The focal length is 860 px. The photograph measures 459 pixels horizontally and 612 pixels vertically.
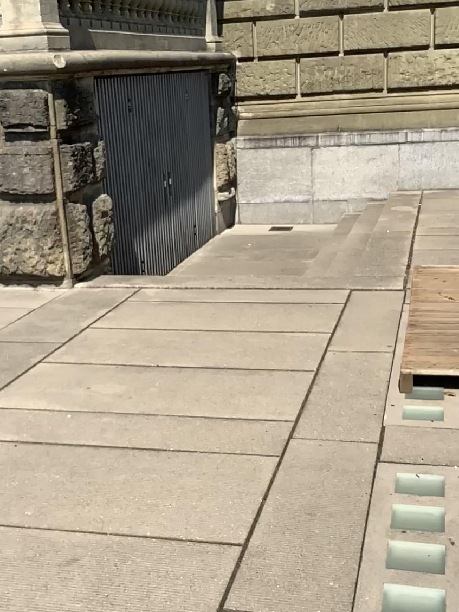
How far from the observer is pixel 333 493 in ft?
10.8

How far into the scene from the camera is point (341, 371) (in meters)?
4.66

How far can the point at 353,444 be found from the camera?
12.2 feet

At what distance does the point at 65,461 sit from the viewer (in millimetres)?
3678

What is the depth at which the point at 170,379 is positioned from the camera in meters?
4.68

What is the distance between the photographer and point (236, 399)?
4303 mm

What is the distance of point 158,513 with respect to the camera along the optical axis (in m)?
3.17

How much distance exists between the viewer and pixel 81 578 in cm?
277

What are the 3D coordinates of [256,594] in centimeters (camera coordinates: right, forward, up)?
(8, 267, -90)

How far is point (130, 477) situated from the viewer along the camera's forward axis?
11.5 feet
